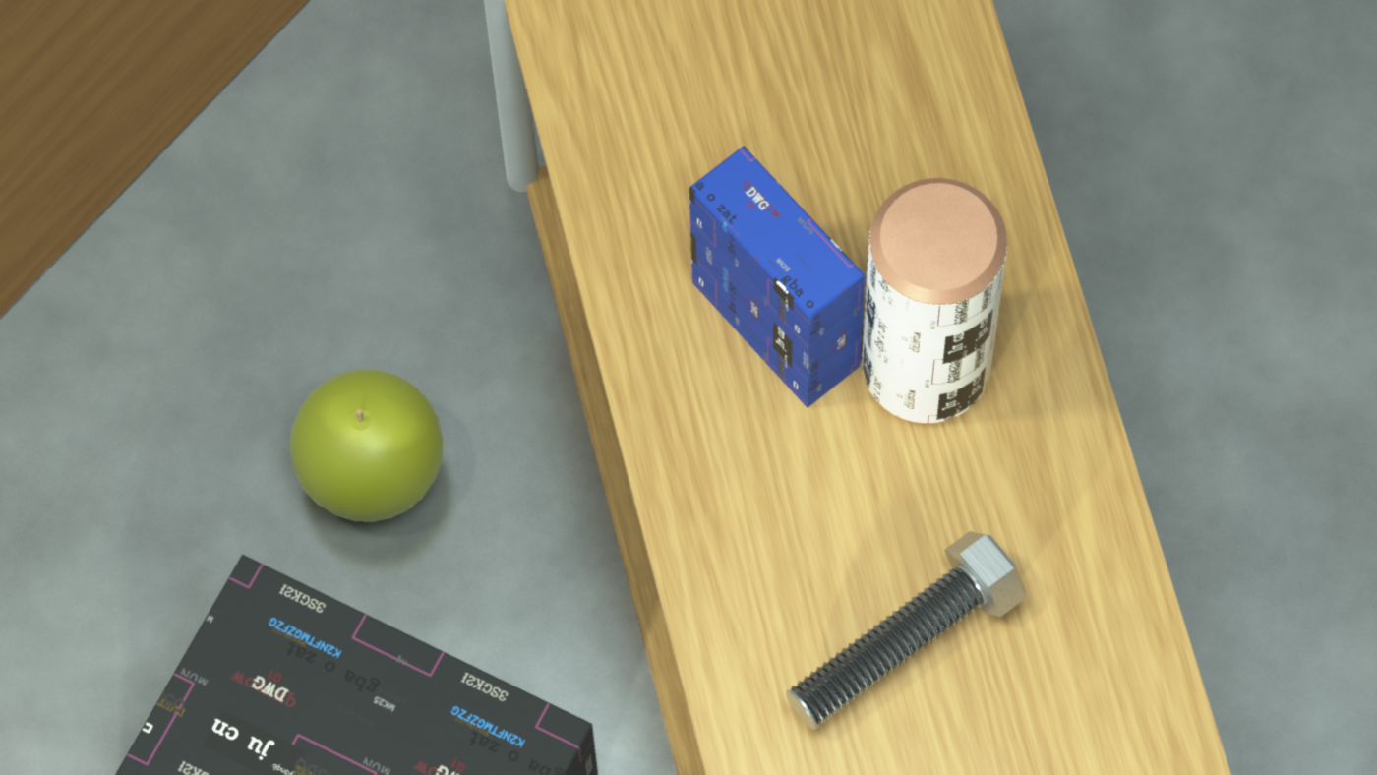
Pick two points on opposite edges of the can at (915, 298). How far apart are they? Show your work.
True size: about 5.3 cm
Edge pixels: (865, 292), (999, 309)
Apparent size = sqrt((999 - 865)^2 + (309 - 292)^2) = 135 px
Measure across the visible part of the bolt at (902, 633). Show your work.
True size: about 10.5 cm
Edge pixels: (796, 712), (1008, 556)
Apparent size = sqrt((1008 - 796)^2 + (712 - 556)^2) = 263 px
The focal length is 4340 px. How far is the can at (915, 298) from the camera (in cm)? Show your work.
Distance from the camera = focal length * true size / apparent size = 4340 * 5.3 / 135 = 170.4 cm
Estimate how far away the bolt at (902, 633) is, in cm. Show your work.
Distance from the camera = focal length * true size / apparent size = 4340 * 10.5 / 263 = 173.3 cm
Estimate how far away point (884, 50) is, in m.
1.846
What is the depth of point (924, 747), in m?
1.731
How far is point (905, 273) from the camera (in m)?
1.661
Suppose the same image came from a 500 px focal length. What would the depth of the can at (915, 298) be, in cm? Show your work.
Distance from the camera = focal length * true size / apparent size = 500 * 5.3 / 135 = 19.6 cm
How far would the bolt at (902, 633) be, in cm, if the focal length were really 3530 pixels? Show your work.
Distance from the camera = focal length * true size / apparent size = 3530 * 10.5 / 263 = 140.9 cm
